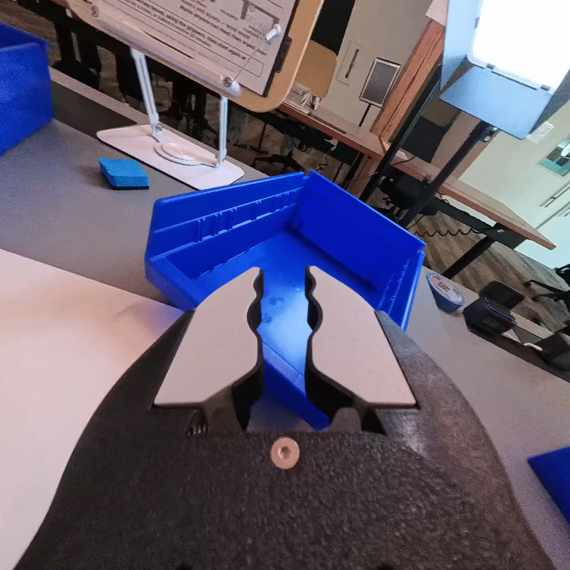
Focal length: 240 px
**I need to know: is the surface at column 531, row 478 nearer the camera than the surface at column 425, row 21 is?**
Yep.

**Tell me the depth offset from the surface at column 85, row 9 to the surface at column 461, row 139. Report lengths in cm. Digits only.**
324.8

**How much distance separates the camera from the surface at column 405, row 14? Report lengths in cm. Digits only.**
382.2

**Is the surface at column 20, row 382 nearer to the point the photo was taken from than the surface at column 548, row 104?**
Yep.

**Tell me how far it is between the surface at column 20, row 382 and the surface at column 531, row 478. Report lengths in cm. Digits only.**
54.3

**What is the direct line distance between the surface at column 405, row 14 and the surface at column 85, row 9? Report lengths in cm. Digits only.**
570.6

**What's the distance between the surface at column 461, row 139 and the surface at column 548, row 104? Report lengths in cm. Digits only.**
438.5

